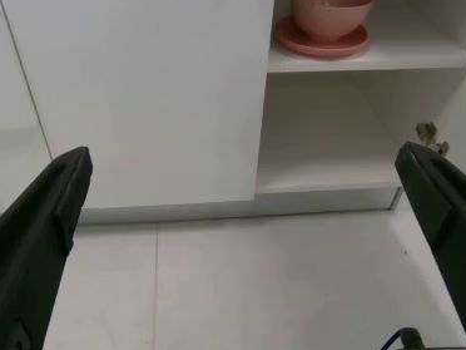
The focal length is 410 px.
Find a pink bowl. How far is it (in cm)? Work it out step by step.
Pixel: (332, 19)
Opposite edges: (292, 12), (367, 12)
Apparent size = 367 - 292 = 75 px
Real size ≈ 12.8 cm
Distance = focal length × real size / apparent size = 410 × 12.8 / 75 = 70.0 cm
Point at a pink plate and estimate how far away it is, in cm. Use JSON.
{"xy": [289, 35], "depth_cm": 73.9}
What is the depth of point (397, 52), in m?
0.737
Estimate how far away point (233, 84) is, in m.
0.693
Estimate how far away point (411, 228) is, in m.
0.954
